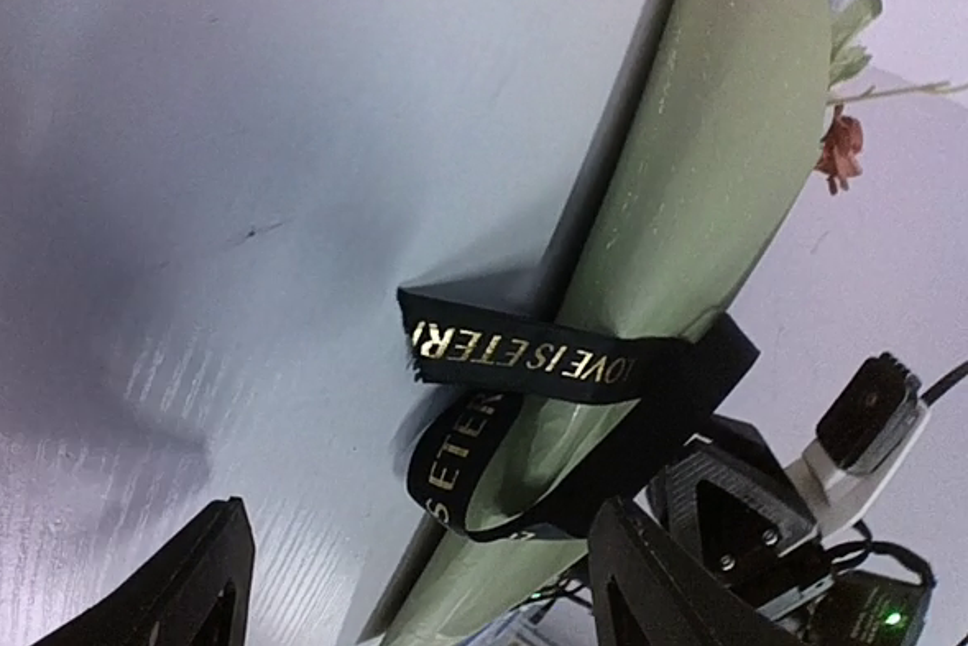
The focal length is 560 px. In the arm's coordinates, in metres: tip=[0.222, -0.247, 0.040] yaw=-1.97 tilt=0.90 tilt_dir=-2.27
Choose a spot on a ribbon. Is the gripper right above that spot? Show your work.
Ribbon: at (549, 354)
Spot straight below the gripper: (291, 416)
Error right in the image ≈ 0.069 m
Error up in the image ≈ -0.022 m (measured in the arm's xy plane; from this camera angle, the point appears above the landing spot)
Image right, in the arm's axes = (cos(yaw), sin(yaw)) = (cos(-1.97), sin(-1.97)) = (-0.389, -0.921)
Image up, in the arm's axes = (-sin(yaw), cos(yaw)) = (0.921, -0.389)
Move = error right × image right + error up × image up = 0.069 × (-0.389, -0.921) + (-0.022) × (0.921, -0.389) = (-0.047, -0.055) m
New position = tip + move = (0.222, -0.247) + (-0.047, -0.055) = (0.175, -0.302) m
Distance to move = √((-0.047)² + (-0.055)²) = 0.072 m
Lined up (within 0.02 m)? 0.072 ≥ 0.02, so no
